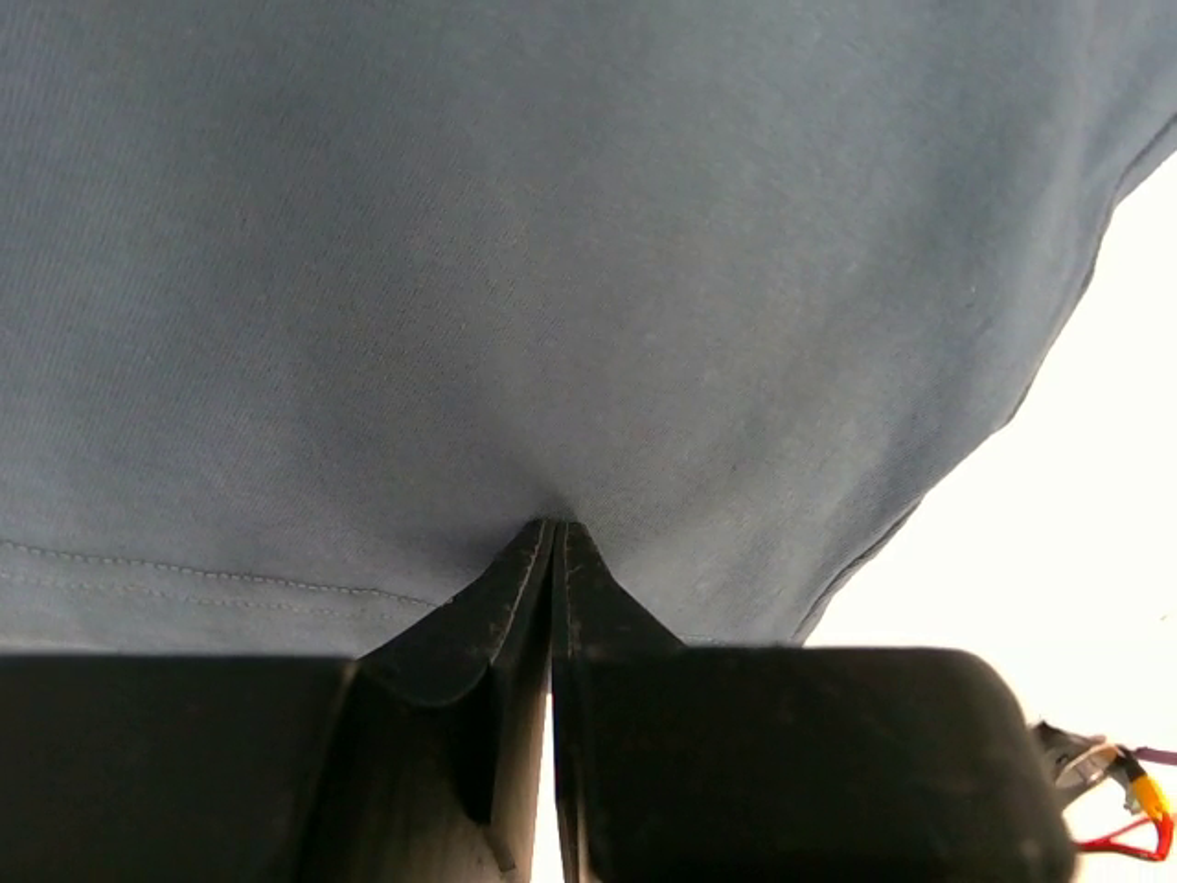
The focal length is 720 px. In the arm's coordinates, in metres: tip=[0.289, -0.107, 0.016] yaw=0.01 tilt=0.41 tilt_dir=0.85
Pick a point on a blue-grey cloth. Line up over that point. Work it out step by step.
Blue-grey cloth: at (377, 284)
Spot straight below the gripper: (553, 534)
Gap right in the picture: about -0.026 m
Gap up in the picture: about 0.057 m
Picture right, in the arm's axes = (cos(yaw), sin(yaw)) = (cos(0.01), sin(0.01)) = (1.000, 0.010)
Picture up, in the arm's axes = (-sin(yaw), cos(yaw)) = (-0.010, 1.000)
Move = gap right * picture right + gap up * picture up = -0.026 * (1.000, 0.010) + 0.057 * (-0.010, 1.000) = (-0.027, 0.057) m
Target = tip + move = (0.289, -0.107) + (-0.027, 0.057) = (0.262, -0.050) m
Distance to move = sqrt((-0.027)^2 + 0.057^2) = 0.063 m
Lined up already (within 0.02 m)? 0.063 >= 0.02, so no
